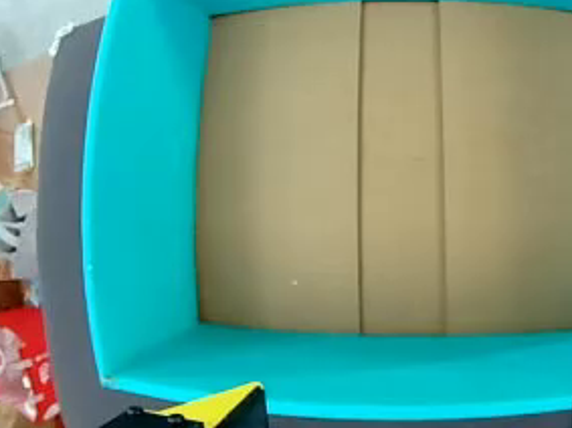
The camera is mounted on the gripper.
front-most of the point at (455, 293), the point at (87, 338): point at (455, 293)
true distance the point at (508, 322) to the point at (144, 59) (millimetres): 342
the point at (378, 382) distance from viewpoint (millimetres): 224
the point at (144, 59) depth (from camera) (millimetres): 296
